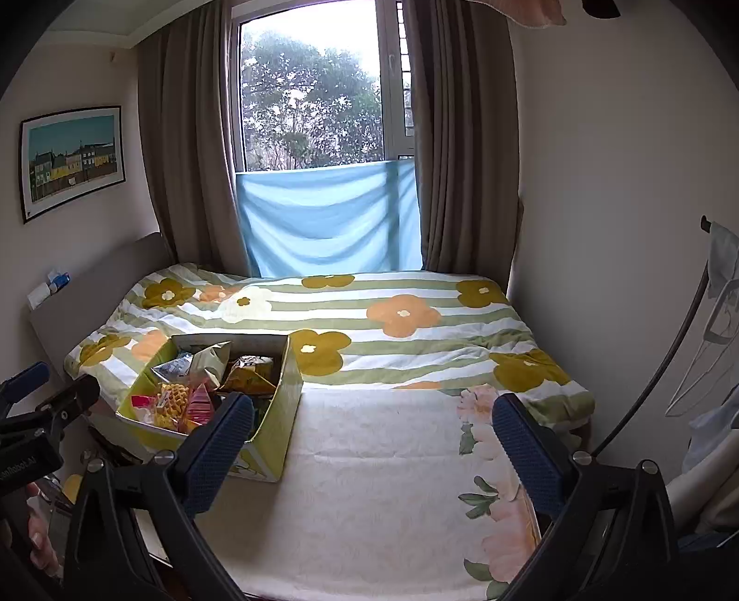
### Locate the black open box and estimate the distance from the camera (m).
I don't see any black open box in this image.

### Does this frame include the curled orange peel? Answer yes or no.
No.

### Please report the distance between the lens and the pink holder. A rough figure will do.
I can't see the pink holder here.

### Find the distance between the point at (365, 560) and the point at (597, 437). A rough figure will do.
I'd say 0.8 m.

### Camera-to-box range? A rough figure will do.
About 0.4 m from the camera.

